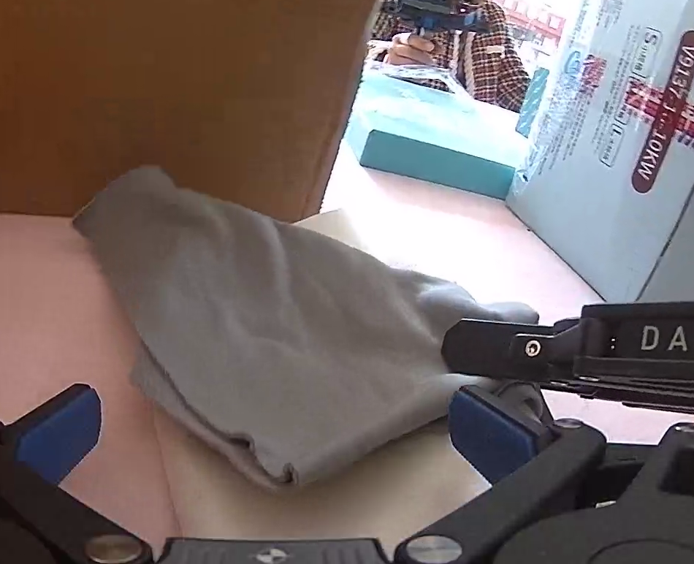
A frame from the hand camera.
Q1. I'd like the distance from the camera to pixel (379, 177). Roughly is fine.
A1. 45 cm

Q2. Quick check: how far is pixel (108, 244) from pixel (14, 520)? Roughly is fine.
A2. 20 cm

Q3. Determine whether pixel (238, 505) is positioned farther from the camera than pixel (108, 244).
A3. no

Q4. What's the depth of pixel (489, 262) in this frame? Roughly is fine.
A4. 38 cm

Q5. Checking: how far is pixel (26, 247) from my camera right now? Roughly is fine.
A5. 24 cm

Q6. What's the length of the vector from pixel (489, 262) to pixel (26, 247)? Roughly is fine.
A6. 29 cm

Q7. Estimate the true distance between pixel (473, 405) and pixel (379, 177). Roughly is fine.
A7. 34 cm

